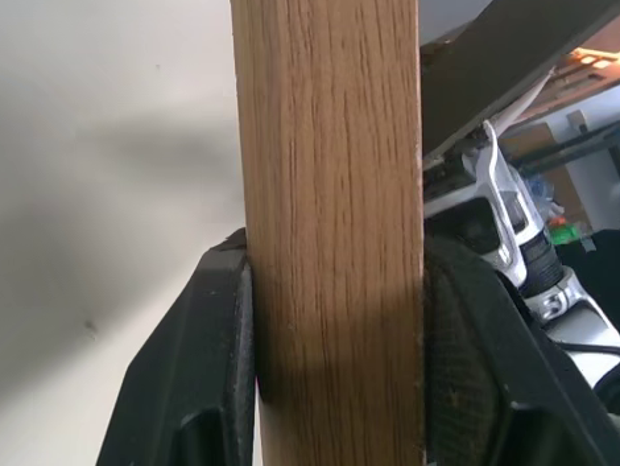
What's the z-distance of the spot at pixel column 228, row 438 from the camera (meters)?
0.061 m
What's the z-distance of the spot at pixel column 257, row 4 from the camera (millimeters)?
77 mm
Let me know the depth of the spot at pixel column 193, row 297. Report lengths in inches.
2.9 in
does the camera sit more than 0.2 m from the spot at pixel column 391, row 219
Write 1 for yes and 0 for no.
0
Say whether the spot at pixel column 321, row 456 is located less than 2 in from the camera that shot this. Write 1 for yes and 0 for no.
0
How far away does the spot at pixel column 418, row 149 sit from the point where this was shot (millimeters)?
78 mm
